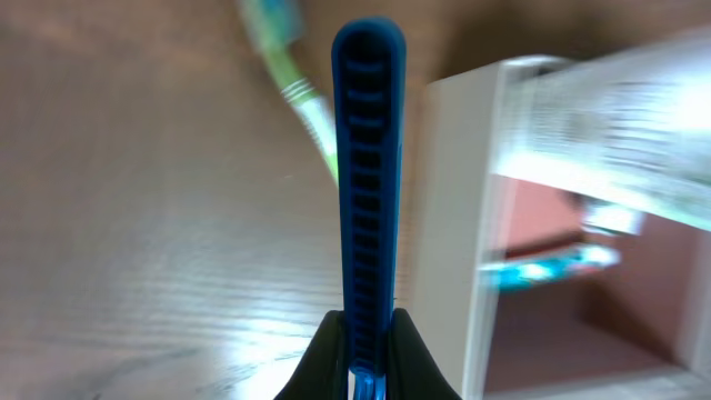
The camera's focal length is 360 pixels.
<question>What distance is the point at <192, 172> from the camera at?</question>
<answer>9 inches</answer>
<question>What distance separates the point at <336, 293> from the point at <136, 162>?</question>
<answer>6 inches</answer>
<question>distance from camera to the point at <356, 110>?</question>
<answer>2 inches</answer>
